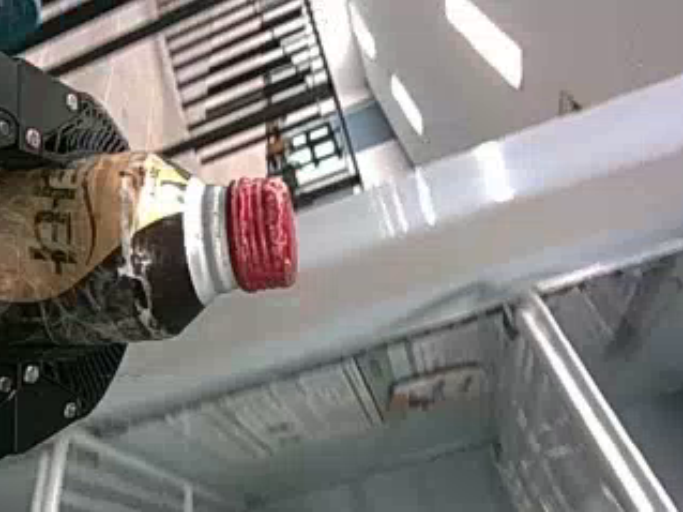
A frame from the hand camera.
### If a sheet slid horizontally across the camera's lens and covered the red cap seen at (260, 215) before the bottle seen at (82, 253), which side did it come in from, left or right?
right

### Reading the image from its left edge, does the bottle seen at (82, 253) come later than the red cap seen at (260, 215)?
no

